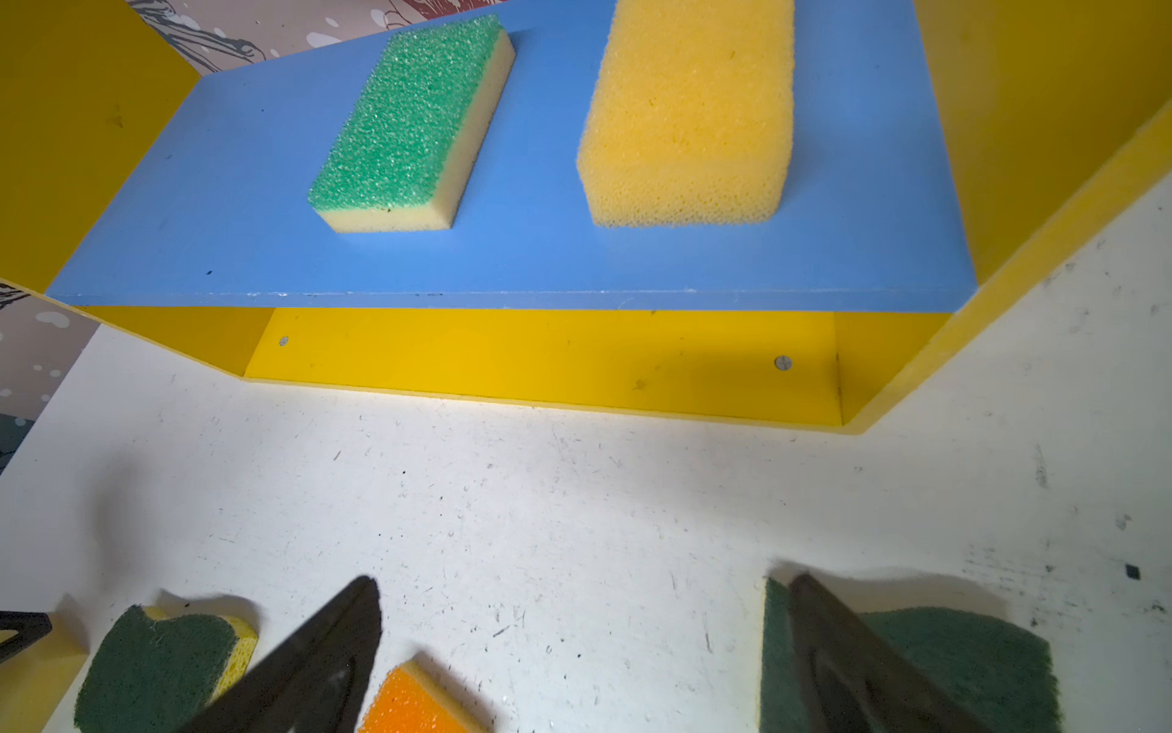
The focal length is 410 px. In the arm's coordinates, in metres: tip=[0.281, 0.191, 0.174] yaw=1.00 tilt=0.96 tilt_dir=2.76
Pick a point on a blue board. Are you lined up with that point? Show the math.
Blue board: at (209, 233)
Where the gripper would land if it went straight down: (653, 588)
Offset right in the picture ≈ -0.230 m
Offset up in the picture ≈ 0.175 m
Picture right, in the arm's axes = (cos(yaw), sin(yaw)) = (cos(1.00), sin(1.00)) = (0.540, 0.841)
Picture up, in the arm's axes = (-sin(yaw), cos(yaw)) = (-0.841, 0.540)
Move = offset right · picture right + offset up · picture up = -0.230 · (0.540, 0.841) + 0.175 · (-0.841, 0.540) = (-0.271, -0.099) m
Goal = tip + move = (0.281, 0.191) + (-0.271, -0.099) = (0.010, 0.092) m
Length of the move = √((-0.271)² + (-0.099)²) = 0.289 m
Lined up (within 0.02 m)? 0.289 ≥ 0.02, so no
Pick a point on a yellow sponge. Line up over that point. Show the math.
Yellow sponge: at (690, 123)
Where the gripper would land if it went straight down: (653, 588)
Offset right in the picture ≈ 0.041 m
Offset up in the picture ≈ 0.133 m
Picture right, in the arm's axes = (cos(yaw), sin(yaw)) = (cos(1.00), sin(1.00)) = (0.540, 0.841)
Picture up, in the arm's axes = (-sin(yaw), cos(yaw)) = (-0.841, 0.540)
Move = offset right · picture right + offset up · picture up = 0.041 · (0.540, 0.841) + 0.133 · (-0.841, 0.540) = (-0.090, 0.106) m
Goal = tip + move = (0.281, 0.191) + (-0.090, 0.106) = (0.191, 0.297) m
Length of the move = √((-0.090)² + 0.106²) = 0.139 m
Lined up before the move (within 0.02 m)? 0.139 ≥ 0.02, so no
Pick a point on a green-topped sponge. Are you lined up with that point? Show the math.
Green-topped sponge: at (392, 179)
Where the gripper would land if it went straight down: (653, 588)
Offset right in the picture ≈ -0.085 m
Offset up in the picture ≈ 0.151 m
Picture right, in the arm's axes = (cos(yaw), sin(yaw)) = (cos(1.00), sin(1.00)) = (0.540, 0.841)
Picture up, in the arm's axes = (-sin(yaw), cos(yaw)) = (-0.841, 0.540)
Move = offset right · picture right + offset up · picture up = -0.085 · (0.540, 0.841) + 0.151 · (-0.841, 0.540) = (-0.173, 0.010) m
Goal = tip + move = (0.281, 0.191) + (-0.173, 0.010) = (0.108, 0.201) m
Length of the move = √((-0.173)² + 0.010²) = 0.173 m
Lined up (within 0.02 m)? 0.173 ≥ 0.02, so no
